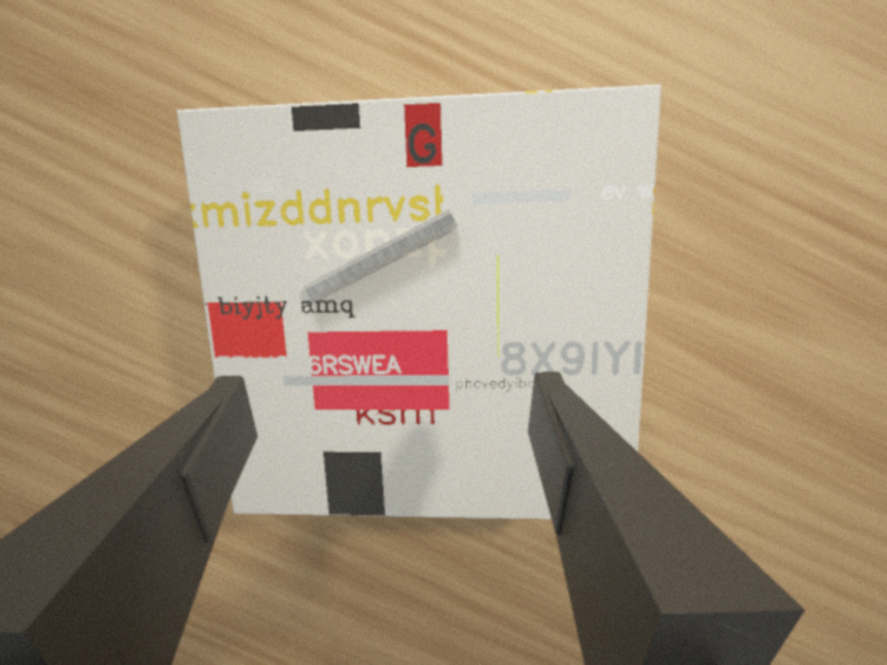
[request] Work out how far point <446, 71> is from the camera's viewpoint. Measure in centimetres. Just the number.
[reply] 23.6
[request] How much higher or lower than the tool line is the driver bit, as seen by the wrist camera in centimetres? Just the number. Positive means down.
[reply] -2.0
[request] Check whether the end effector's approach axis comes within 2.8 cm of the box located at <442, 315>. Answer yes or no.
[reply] yes
